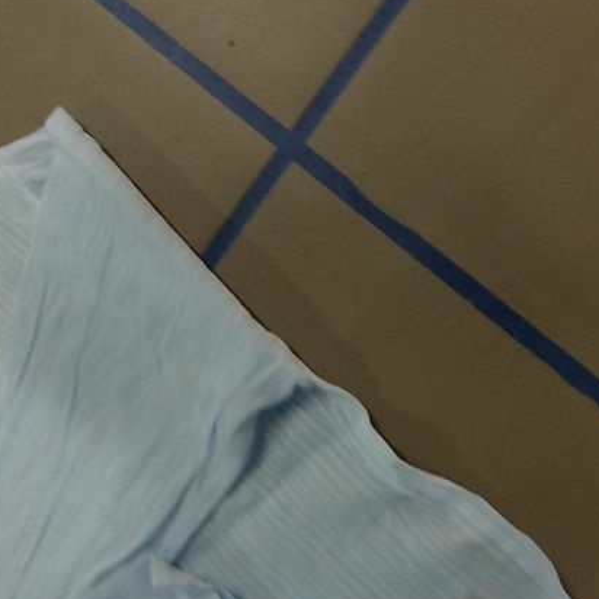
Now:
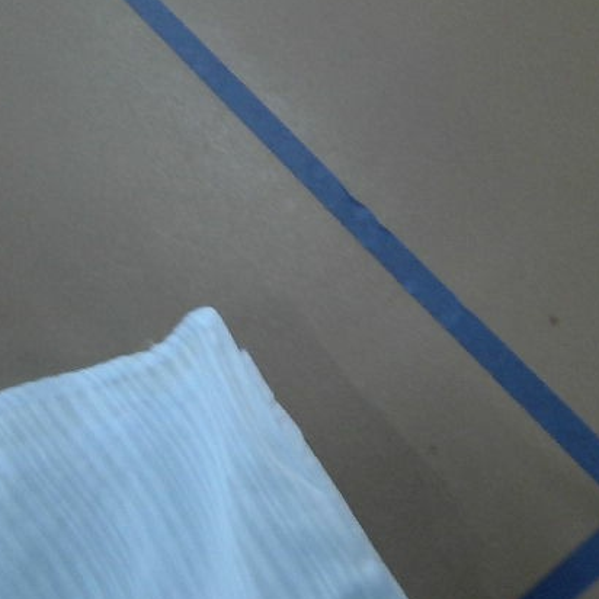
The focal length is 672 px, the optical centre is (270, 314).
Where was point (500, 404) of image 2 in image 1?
[212, 105]
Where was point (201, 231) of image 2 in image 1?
[36, 40]
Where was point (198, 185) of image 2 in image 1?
[29, 10]
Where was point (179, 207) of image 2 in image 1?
[21, 27]
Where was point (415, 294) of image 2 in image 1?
[159, 49]
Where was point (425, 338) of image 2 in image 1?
[168, 75]
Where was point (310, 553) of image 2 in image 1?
[111, 208]
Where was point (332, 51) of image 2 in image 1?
out of view
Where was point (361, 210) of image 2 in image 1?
[123, 2]
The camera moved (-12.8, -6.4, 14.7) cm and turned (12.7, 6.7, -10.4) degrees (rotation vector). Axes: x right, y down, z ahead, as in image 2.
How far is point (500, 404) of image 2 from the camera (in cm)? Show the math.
In image 1: (212, 105)
Lens distortion: small
Without the rotation = (212, 105) rotated by (-12.7, -6.7, 10.4) degrees = (161, 244)
Shift in x = 161 - 500 = -339 px
Pixels from centre = 161 - 270 = -109 px
Depth = (focal length * move right - pixels from centre * move ahead) / shift = (672 * (-12.8) - (-109) * 14.7) / (-339) = (-8601.6 - (-1602.3)) / (-339) = -6999.3 / (-339) = 20.6 cm
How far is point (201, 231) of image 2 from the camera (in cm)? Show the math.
In image 1: (36, 40)
Lens distortion: small
Without the rotation = (36, 40) rotated by (-12.7, -6.7, 10.4) degrees = (4, 151)
Shift in x = 4 - 201 = -197 px
Pixels from centre = 4 - 270 = -266 px
Depth = (focal length * move right - pixels from centre * move ahead) / shift = (672 * (-12.8) - (-266) * 14.7) / (-197) = (-8601.6 - (-3910.2)) / (-197) = -4691.4 / (-197) = 23.8 cm
